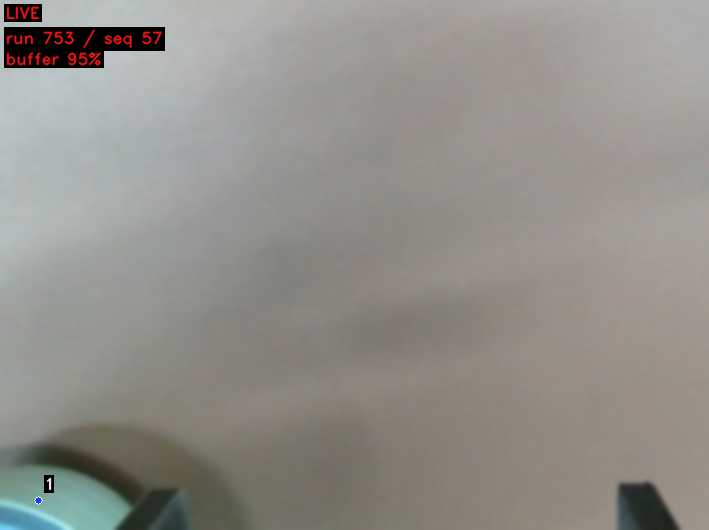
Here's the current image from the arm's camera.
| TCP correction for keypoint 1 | 16.8 cm to the left; 7.6 cm down. |
